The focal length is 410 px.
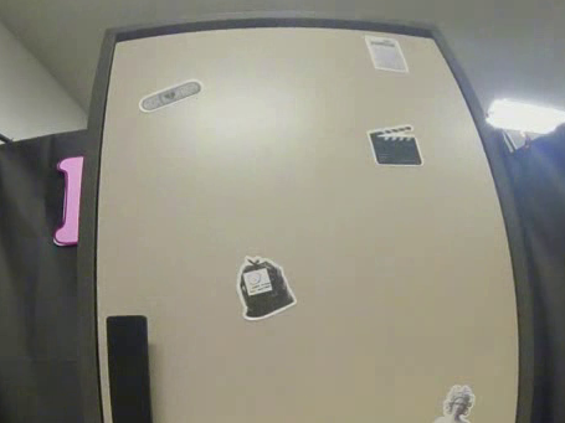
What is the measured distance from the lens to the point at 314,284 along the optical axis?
28.7 centimetres

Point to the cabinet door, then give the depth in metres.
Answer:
(304, 335), 0.272 metres

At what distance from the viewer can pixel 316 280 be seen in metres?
0.29

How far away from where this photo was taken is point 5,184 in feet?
3.13

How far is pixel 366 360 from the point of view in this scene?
0.27 m

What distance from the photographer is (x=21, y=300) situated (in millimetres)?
813

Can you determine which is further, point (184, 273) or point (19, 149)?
point (19, 149)

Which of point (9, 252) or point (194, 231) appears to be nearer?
point (194, 231)

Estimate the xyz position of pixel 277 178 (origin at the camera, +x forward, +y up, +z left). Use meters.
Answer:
(0.318, 0.030, 0.003)

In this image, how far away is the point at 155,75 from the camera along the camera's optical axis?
0.35m

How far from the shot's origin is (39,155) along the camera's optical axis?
102.8 centimetres

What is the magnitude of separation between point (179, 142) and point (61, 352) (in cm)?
74.9

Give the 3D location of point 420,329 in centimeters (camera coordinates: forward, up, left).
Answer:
(28.1, -9.5, -10.6)

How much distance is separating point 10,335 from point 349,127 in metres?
0.90

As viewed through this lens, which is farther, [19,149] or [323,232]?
[19,149]

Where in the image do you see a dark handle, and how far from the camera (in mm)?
[132,402], 230 mm

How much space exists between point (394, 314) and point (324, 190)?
11.9 cm

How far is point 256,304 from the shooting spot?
0.911 ft

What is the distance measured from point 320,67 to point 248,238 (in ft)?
0.68
